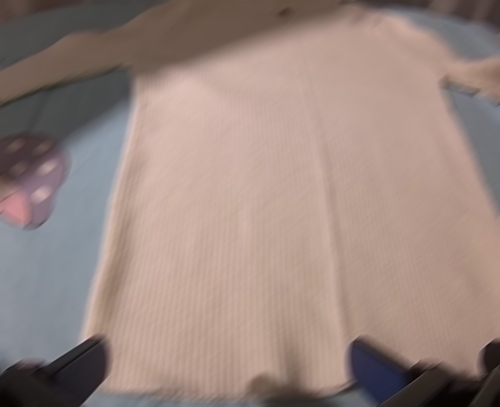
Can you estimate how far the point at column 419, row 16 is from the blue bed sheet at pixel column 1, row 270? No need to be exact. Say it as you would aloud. seven hundred twenty-five millimetres
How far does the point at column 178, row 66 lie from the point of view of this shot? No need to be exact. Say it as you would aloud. four hundred seventeen millimetres
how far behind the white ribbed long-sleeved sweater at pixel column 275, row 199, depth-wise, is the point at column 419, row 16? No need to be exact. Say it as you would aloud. two hundred sixty-eight millimetres
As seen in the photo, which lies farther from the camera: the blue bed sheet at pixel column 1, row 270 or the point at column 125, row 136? the point at column 125, row 136
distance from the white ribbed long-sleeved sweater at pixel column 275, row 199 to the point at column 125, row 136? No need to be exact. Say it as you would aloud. one hundred sixty-two millimetres
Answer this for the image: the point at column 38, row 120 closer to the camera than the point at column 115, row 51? yes
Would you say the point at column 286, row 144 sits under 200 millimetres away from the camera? no
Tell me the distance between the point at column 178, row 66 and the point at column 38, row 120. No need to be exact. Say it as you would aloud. one hundred seventy-one millimetres
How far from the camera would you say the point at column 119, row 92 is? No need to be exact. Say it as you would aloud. three hundred ninety-three millimetres
